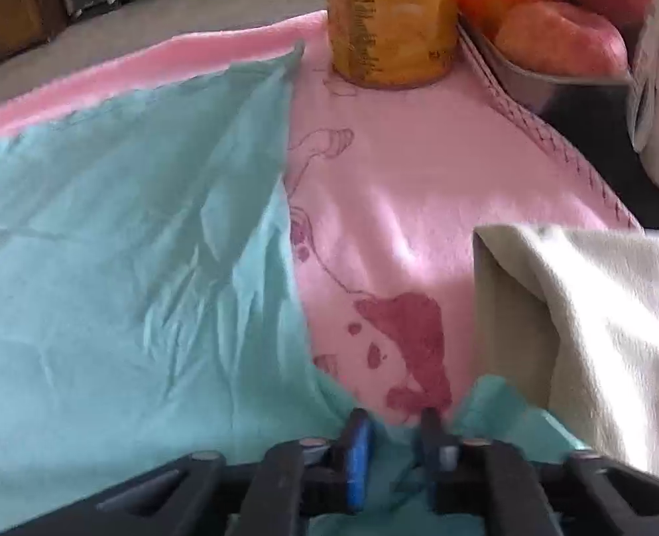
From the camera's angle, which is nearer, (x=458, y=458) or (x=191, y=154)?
(x=458, y=458)

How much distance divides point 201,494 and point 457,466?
0.05m

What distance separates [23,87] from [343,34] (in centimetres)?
172.3

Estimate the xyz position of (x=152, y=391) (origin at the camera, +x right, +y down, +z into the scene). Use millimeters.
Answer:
(-73, 49, 189)

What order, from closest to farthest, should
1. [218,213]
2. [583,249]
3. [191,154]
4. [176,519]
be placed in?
[176,519], [583,249], [218,213], [191,154]

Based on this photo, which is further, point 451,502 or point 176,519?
point 451,502

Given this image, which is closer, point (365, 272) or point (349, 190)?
point (365, 272)

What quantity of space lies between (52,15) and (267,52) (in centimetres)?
205.4

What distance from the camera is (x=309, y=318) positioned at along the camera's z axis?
8.12 inches

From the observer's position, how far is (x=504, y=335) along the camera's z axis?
0.17m

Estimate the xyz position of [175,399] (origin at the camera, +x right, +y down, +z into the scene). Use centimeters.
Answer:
(-6.2, 5.0, 18.5)

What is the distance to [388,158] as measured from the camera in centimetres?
26.8

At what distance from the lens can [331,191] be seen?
25.5cm

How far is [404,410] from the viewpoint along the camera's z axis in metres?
0.17

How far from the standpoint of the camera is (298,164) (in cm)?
27.4

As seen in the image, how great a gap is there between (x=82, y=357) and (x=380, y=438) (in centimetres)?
14.5

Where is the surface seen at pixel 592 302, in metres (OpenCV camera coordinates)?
(0.083, 0.010, 0.141)

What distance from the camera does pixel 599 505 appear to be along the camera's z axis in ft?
0.20

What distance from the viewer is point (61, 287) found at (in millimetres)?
234

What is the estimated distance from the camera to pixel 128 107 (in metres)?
0.35

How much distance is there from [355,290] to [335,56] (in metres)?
0.20

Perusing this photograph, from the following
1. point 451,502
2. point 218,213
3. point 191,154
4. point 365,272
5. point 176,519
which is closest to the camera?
point 176,519

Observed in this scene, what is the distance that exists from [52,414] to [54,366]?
0.03 meters
